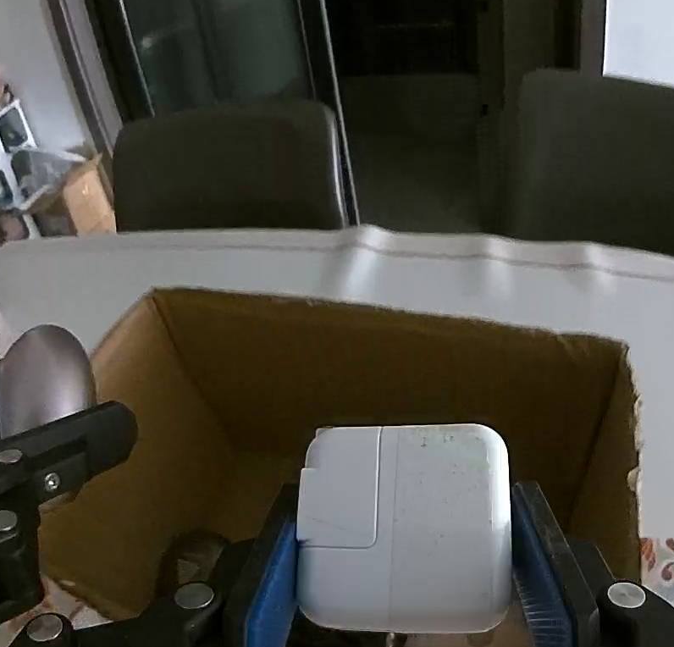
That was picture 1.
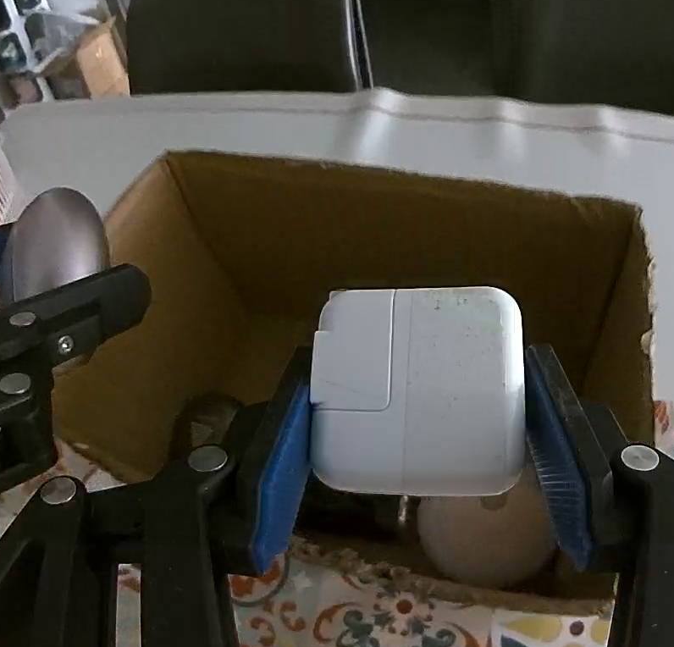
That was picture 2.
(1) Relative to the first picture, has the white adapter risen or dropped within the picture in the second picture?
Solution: risen
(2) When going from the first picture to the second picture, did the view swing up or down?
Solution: down
